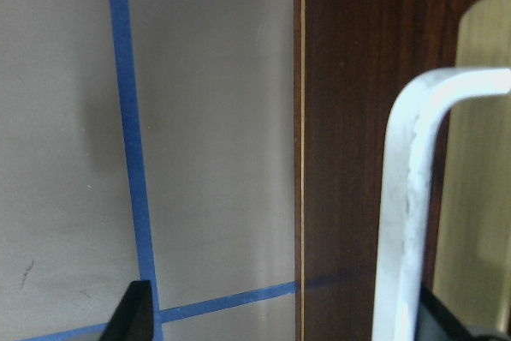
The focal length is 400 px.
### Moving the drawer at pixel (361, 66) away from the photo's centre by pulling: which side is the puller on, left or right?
Right

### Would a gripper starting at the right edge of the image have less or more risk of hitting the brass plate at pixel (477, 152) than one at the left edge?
More

